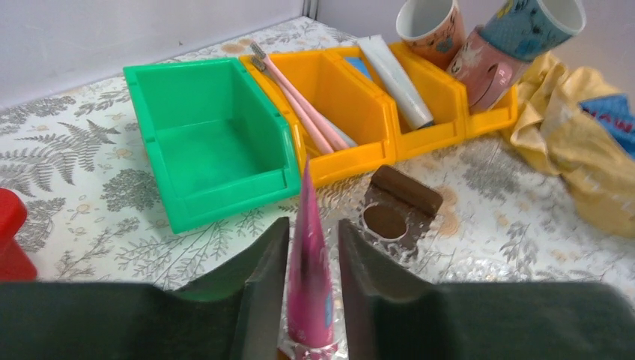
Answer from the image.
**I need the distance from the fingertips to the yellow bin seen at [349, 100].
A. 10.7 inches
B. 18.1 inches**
A. 10.7 inches

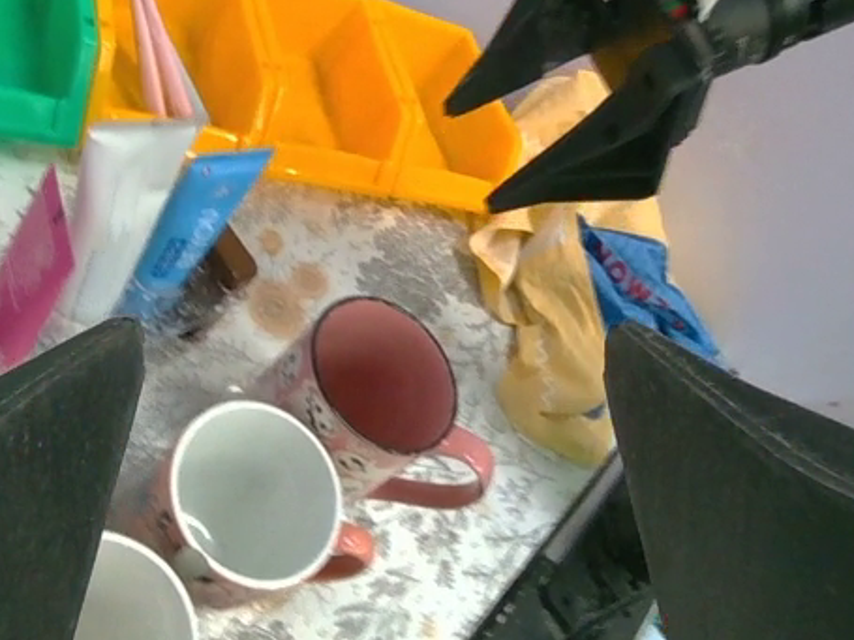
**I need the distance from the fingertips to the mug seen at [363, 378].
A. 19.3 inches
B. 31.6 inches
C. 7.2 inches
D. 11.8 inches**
D. 11.8 inches

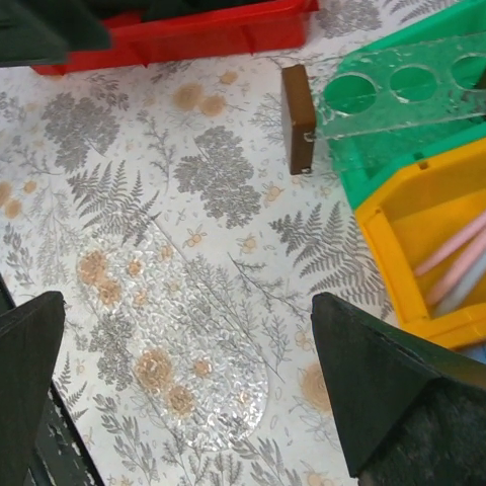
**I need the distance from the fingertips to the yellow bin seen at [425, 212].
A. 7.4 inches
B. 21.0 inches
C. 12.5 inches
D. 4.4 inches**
C. 12.5 inches

